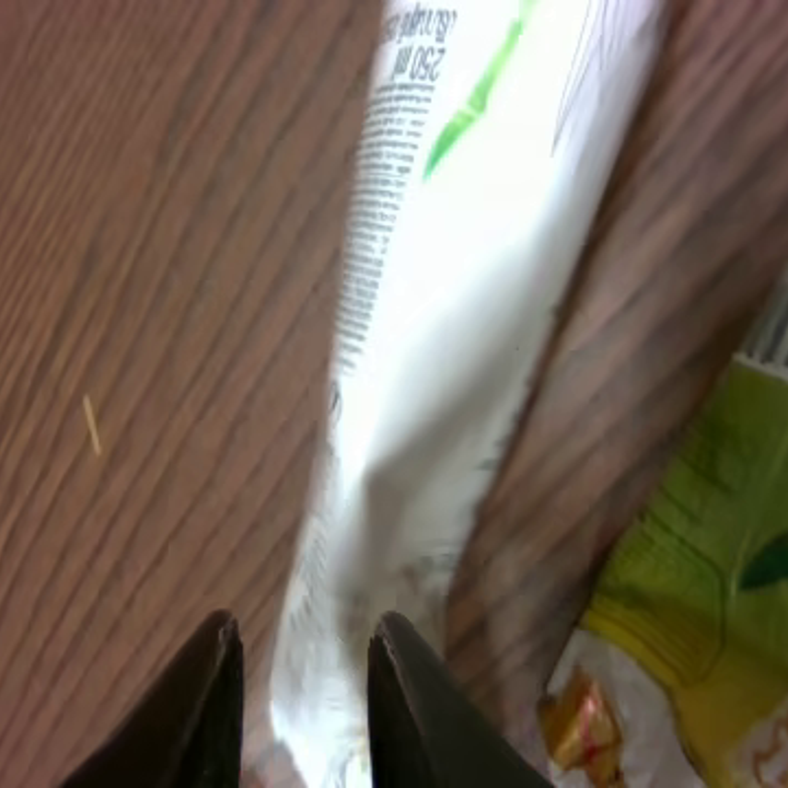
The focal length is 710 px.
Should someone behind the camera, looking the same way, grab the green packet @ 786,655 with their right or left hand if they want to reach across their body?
left
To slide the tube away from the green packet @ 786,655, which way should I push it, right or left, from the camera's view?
left
